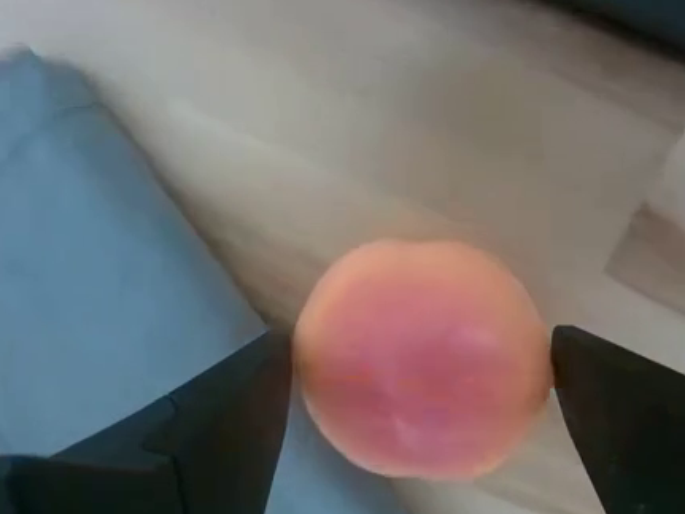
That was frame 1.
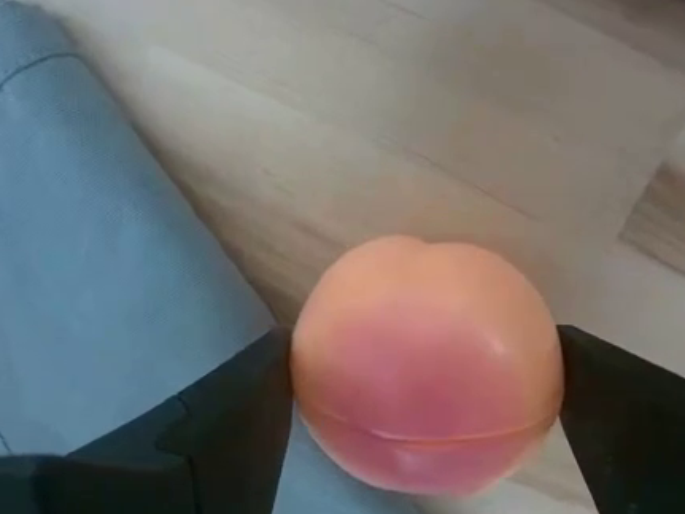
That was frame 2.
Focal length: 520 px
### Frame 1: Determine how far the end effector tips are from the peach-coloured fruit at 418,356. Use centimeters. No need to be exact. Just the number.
1

